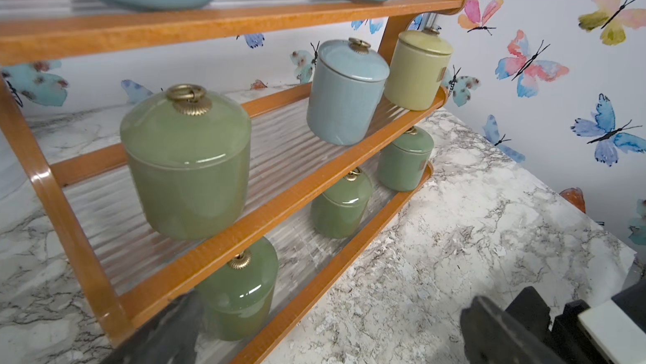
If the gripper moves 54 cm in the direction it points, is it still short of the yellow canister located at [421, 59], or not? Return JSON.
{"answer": false}
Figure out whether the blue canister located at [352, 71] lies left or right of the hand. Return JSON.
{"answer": "right"}
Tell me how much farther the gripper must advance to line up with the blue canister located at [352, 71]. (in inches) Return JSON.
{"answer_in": 8.3}
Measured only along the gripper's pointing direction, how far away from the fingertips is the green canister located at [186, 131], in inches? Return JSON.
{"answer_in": 3.4}
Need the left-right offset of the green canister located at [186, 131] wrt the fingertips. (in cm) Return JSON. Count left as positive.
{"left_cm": 8.4}
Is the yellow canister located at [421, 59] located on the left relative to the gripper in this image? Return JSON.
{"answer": false}
